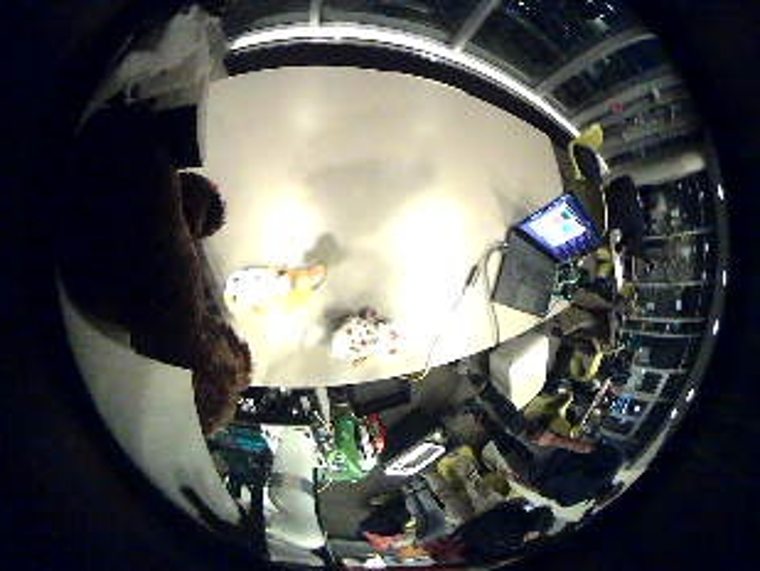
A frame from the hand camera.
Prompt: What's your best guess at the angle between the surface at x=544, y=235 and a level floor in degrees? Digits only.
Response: 70

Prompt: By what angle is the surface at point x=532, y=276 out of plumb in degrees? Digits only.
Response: 89

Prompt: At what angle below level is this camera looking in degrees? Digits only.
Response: 75

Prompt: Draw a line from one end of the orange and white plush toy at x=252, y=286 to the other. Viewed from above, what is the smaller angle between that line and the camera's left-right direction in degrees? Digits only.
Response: 2

